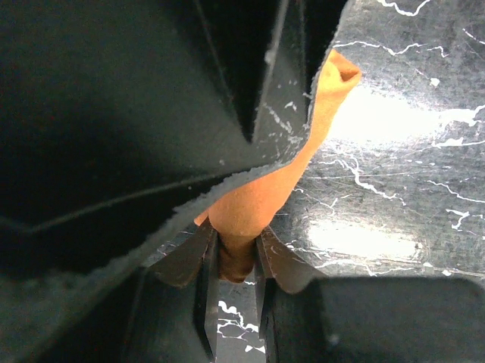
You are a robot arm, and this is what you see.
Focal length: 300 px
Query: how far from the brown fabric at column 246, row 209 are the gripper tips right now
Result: Measured from the fingertips, the brown fabric at column 246, row 209 is 4.3cm away.
